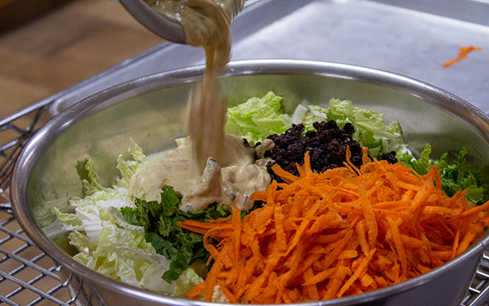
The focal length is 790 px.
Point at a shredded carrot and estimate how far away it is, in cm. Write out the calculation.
Location: (461, 55)
Endpoints: (443, 66), (479, 46)
Size in the image = √((479 − 443)² + (66 − 46)²) = 41 px
Real size ≈ 4.6 cm
Distance from the camera = focal length × real size ÷ size in the image = 790 × 4.6 ÷ 41 = 88.6 cm
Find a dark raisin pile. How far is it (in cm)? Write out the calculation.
Location: (317, 148)
Endpoints: (265, 154), (394, 156)
Size in the image = √((394 − 265)² + (156 − 154)²) = 129 px
Real size ≈ 10.6 cm
Distance from the camera = focal length × real size ÷ size in the image = 790 × 10.6 ÷ 129 = 64.9 cm
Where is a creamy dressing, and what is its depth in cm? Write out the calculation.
Location: (204, 184)
Endpoints: (130, 179), (269, 175)
Size in the image = √((269 − 130)² + (179 − 175)²) = 139 px
Real size ≈ 10.9 cm
Distance from the camera = focal length × real size ÷ size in the image = 790 × 10.9 ÷ 139 = 61.9 cm
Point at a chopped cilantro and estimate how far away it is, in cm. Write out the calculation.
Location: (170, 229)
Endpoints: (136, 199), (206, 259)
Size in the image = √((206 − 136)² + (259 − 199)²) = 92 px
Real size ≈ 6.7 cm
Distance from the camera = focal length × real size ÷ size in the image = 790 × 6.7 ÷ 92 = 57.5 cm
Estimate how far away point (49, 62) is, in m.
1.176
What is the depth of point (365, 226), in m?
0.523
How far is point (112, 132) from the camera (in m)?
0.687
